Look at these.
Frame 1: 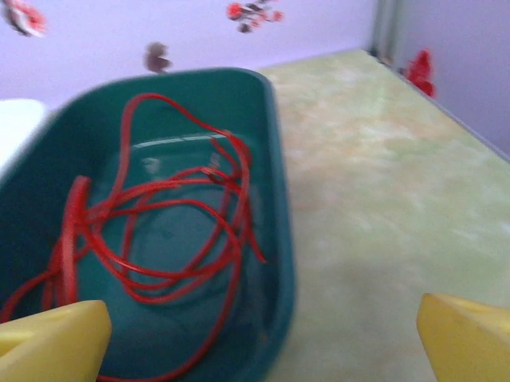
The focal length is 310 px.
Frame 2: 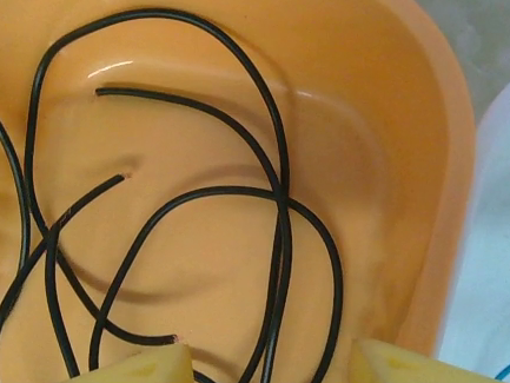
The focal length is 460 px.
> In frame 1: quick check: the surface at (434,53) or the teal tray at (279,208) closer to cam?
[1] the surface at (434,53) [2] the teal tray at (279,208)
2
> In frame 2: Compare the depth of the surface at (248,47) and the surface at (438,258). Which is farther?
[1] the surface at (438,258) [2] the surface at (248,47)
2
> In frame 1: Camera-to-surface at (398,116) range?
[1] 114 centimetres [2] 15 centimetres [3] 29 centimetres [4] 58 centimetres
3
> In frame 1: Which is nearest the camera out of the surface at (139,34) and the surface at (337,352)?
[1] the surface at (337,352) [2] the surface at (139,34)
1
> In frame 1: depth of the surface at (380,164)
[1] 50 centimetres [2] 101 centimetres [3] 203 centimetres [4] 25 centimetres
4
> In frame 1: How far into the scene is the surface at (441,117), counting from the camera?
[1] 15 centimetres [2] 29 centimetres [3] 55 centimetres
2
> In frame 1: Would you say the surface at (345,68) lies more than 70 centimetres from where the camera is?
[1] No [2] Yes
1
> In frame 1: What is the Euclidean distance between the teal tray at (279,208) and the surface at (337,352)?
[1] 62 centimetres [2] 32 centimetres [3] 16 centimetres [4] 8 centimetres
4
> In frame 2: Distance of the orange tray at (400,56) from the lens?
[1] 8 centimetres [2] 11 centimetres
2
